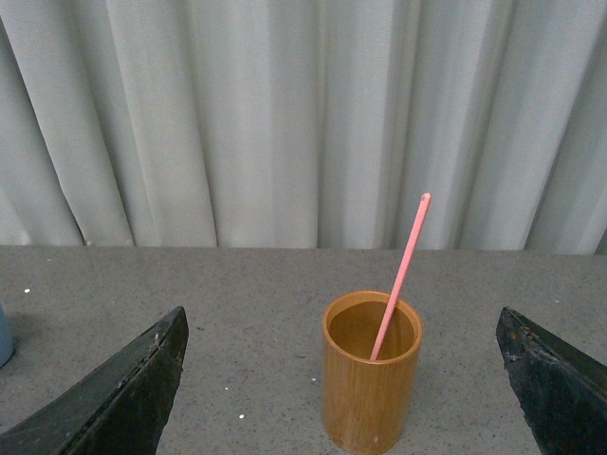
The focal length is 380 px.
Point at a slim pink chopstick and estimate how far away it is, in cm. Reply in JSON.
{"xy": [424, 203], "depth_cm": 27.6}
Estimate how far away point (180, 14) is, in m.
0.470
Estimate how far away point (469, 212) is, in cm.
65.1
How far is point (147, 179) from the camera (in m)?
0.571
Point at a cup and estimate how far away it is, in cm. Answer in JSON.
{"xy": [365, 392], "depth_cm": 29.1}
